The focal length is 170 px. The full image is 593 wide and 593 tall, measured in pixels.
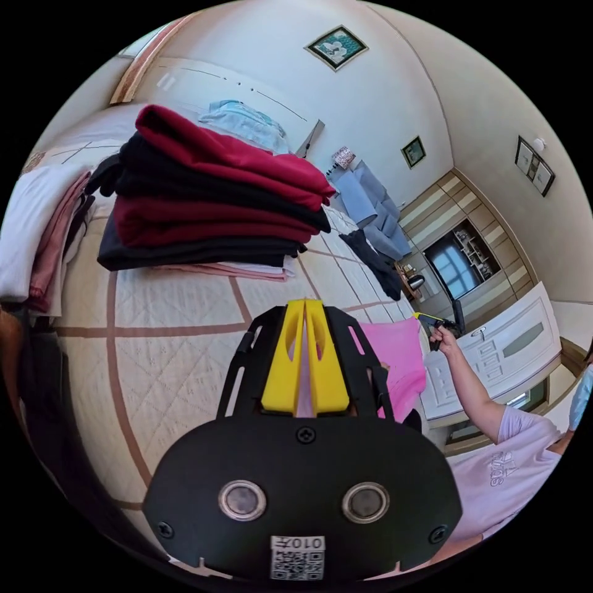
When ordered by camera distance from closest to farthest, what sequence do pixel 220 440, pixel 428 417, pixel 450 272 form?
pixel 220 440 < pixel 428 417 < pixel 450 272

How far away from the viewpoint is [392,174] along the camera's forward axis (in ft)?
7.411

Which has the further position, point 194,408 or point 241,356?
point 194,408

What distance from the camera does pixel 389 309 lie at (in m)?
0.623

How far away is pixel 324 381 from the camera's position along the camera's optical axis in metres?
0.070

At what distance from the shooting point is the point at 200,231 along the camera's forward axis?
16.1cm

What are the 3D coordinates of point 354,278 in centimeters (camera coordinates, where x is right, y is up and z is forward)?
(18.8, 8.0, 55.4)

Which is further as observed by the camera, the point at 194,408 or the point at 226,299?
the point at 226,299

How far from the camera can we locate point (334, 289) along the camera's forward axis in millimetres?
433

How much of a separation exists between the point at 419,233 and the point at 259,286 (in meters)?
4.048

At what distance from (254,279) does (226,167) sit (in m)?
0.190

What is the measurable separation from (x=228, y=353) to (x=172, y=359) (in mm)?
68

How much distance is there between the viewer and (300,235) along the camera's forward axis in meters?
0.243

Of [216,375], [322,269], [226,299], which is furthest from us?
[322,269]

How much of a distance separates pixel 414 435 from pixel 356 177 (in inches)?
100.66

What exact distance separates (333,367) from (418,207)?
4.389m

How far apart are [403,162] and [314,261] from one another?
10.841 ft

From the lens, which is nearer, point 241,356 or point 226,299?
point 241,356

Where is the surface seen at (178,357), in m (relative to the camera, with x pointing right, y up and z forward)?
(-0.130, -0.061, 0.157)

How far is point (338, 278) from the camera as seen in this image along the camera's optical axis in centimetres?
47.7

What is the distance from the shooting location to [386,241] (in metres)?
2.415

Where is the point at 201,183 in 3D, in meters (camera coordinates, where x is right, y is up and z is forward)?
(-0.084, 0.104, 0.115)

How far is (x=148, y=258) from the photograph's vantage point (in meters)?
0.145
